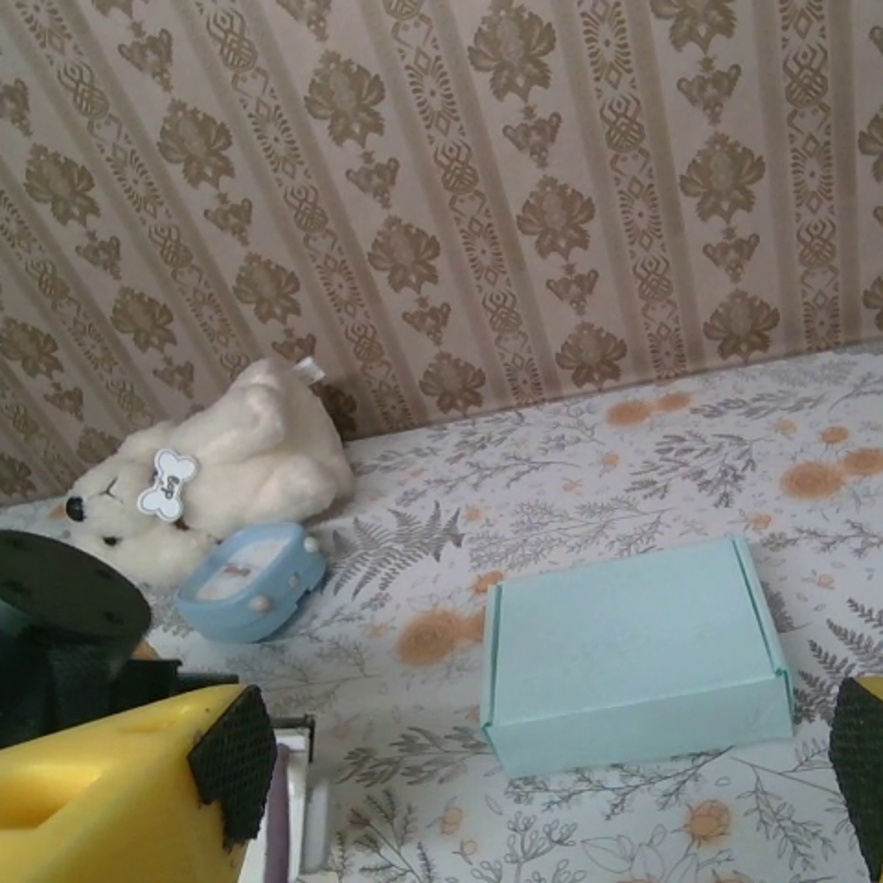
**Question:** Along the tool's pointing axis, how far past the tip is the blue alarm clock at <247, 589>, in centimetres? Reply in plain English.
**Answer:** The fingertips would come level with the blue alarm clock at <247, 589> after a forward move of 32.9 centimetres.

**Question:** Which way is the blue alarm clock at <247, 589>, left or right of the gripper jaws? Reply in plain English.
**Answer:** Relative to my fingers, the blue alarm clock at <247, 589> is on my left.

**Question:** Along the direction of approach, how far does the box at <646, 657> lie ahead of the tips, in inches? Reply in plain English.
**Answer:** Measured along the approach axis, the fingertips are short of the box at <646, 657> by 8.4 inches.

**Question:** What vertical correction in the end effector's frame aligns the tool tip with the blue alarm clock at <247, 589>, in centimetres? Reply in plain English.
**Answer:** In the tool frame, the vertical correction needed to align with the blue alarm clock at <247, 589> is 22.5 centimetres down.

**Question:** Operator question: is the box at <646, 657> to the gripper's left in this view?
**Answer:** No.

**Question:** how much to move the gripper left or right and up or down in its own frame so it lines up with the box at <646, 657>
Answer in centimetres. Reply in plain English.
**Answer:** To line the gripper up with the box at <646, 657> in its own frame, it should move 5.2 centimetres right and 18.2 centimetres down.

